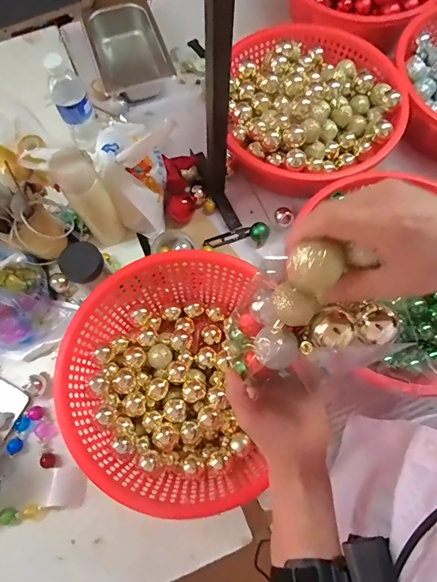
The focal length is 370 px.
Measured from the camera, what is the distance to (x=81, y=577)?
574mm

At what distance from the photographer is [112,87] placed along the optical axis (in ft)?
2.718

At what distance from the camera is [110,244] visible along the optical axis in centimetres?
73.9

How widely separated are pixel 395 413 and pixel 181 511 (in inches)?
15.90

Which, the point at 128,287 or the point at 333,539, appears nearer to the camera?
the point at 333,539

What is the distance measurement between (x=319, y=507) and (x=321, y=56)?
0.803 meters

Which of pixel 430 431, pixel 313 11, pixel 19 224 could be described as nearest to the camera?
pixel 430 431

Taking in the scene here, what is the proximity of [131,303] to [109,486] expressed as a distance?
27.5 centimetres

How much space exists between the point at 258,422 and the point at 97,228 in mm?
478

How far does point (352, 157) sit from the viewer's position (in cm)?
69.3

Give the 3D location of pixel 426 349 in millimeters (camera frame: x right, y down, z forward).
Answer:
(330, 93, 592)

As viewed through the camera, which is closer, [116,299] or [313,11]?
[116,299]

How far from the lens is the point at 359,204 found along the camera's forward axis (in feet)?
0.814

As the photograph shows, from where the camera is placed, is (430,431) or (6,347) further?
(6,347)

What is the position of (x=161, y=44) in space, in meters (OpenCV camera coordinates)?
(-0.127, -0.554, 0.837)

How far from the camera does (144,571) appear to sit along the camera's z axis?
572mm

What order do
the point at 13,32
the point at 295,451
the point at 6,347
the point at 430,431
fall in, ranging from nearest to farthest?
1. the point at 430,431
2. the point at 295,451
3. the point at 6,347
4. the point at 13,32

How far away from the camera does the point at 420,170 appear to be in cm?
82.7

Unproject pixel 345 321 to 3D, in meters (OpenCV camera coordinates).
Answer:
(0.106, 0.026, 0.313)

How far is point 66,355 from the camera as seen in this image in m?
0.548

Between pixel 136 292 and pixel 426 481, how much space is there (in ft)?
1.547

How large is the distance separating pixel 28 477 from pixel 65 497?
75 millimetres

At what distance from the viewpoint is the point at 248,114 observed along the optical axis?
0.688 m
